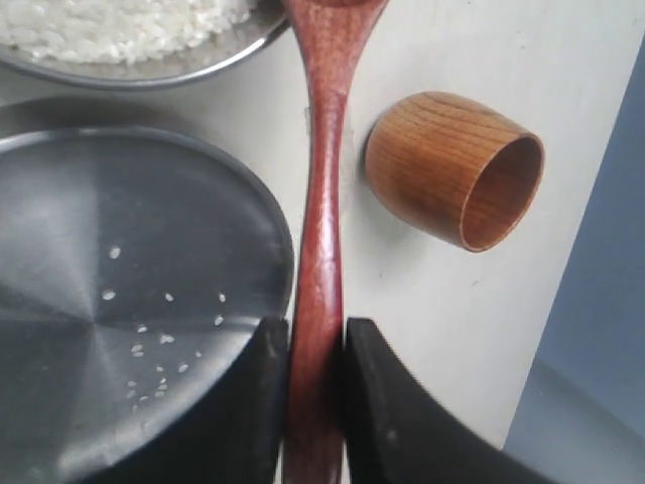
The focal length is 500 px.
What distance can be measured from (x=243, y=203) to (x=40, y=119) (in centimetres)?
9.1

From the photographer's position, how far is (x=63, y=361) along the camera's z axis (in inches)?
9.11

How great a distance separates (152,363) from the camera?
264 mm

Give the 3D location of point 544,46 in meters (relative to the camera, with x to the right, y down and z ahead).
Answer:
(0.157, -0.122, 0.351)

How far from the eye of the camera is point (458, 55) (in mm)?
300

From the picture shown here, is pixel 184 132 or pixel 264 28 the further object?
pixel 184 132

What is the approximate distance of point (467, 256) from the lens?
425 millimetres

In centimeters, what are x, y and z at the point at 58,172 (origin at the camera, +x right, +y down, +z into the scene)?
(-9.7, -1.8, 18.6)

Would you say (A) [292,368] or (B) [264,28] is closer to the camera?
(A) [292,368]

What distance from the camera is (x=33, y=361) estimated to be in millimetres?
222

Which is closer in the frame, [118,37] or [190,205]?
[118,37]

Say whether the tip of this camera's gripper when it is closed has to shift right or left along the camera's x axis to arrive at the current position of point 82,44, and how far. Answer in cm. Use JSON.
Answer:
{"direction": "left", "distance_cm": 5.9}

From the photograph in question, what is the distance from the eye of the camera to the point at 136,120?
0.201 metres

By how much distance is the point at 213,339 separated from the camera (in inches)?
11.06

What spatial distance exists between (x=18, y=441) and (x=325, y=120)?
0.224 m

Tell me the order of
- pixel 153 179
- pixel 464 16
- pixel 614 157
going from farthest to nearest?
pixel 614 157
pixel 464 16
pixel 153 179

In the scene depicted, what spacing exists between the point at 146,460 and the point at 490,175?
0.847 ft

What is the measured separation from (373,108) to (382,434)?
227 mm

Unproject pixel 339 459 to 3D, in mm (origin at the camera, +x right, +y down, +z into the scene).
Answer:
(4, 48, 101)

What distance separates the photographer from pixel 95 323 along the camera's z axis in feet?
0.762

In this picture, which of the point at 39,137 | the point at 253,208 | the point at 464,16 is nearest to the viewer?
the point at 39,137

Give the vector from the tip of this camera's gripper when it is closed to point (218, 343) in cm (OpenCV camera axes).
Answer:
(-5.8, 3.8, 16.4)

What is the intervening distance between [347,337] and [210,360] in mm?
200

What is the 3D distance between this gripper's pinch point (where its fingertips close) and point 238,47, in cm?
9.0

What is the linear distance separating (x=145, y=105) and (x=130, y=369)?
138 millimetres

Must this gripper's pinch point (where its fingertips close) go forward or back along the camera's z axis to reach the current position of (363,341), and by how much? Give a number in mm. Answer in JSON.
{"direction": "back", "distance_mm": 18}

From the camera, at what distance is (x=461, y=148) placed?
23.5cm
